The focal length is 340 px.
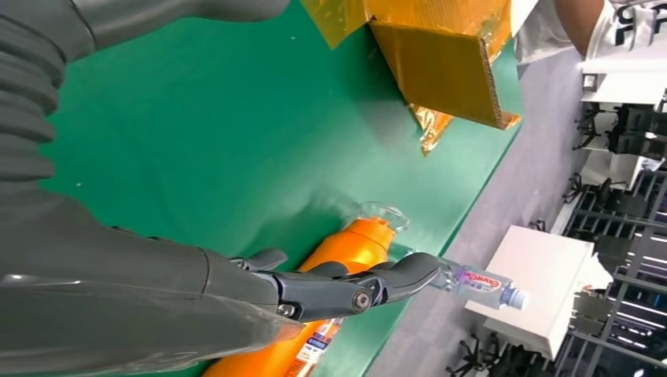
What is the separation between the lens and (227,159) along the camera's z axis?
0.896 feet

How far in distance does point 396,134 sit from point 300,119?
0.548 feet

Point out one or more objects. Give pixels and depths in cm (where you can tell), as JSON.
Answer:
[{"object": "green mat", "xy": [236, 133], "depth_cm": 27.3}, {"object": "white box", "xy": [543, 291], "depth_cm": 238.5}, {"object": "clear water bottle", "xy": [476, 283]}, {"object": "orange bottle", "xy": [350, 248], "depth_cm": 34.6}]

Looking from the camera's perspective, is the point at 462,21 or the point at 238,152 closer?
the point at 238,152

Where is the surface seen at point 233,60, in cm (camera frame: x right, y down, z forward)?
(-7.5, -10.1, 25.7)

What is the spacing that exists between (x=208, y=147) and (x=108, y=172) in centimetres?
6.9

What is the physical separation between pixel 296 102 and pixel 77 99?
16.5cm

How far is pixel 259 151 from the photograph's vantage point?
0.29 m

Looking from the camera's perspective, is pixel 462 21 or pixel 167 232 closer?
pixel 167 232

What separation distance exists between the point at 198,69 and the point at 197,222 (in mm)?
115

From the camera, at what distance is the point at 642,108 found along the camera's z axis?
336.5 cm

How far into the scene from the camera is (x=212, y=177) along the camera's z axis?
267 mm

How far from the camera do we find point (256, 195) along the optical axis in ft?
0.99

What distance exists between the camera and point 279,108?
29.9 centimetres

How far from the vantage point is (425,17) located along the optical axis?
42.2 cm

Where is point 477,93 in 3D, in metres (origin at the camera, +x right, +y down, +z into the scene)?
(0.151, -0.105, 0.353)

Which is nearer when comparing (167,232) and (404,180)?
(167,232)

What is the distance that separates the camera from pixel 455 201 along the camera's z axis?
0.63 meters
